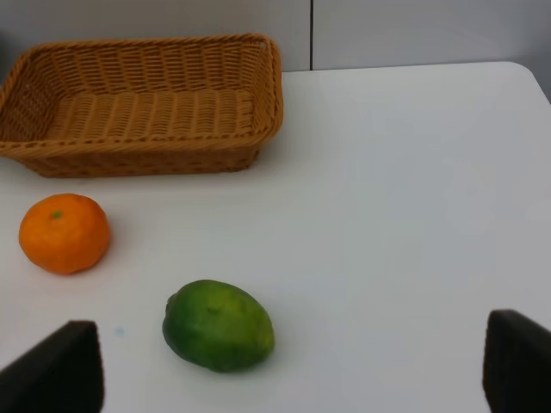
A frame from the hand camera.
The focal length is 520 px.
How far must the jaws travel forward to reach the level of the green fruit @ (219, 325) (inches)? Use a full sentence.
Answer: Depth-wise, along the approach, the green fruit @ (219, 325) lies in front of the fingers by 8.0 in.
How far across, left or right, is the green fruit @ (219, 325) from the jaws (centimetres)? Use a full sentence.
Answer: With respect to the gripper tips, the lateral displacement of the green fruit @ (219, 325) is 4.2 cm to the left.
